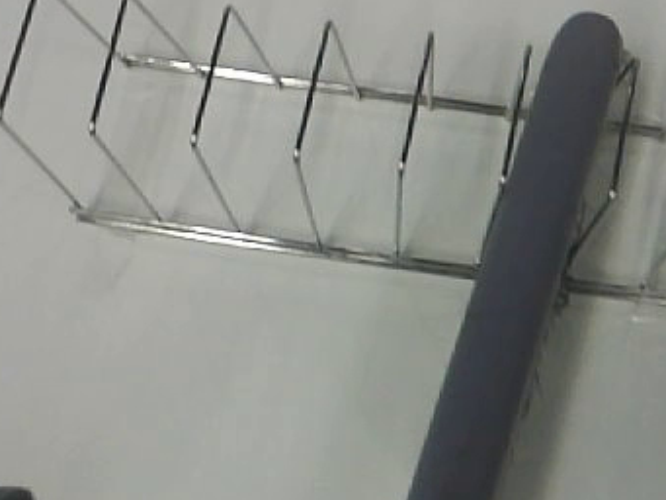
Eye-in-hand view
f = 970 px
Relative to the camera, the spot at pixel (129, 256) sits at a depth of 45.3 centimeters.
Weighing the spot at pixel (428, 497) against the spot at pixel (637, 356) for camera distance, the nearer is the spot at pixel (428, 497).
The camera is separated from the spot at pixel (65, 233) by 45.8 centimeters.
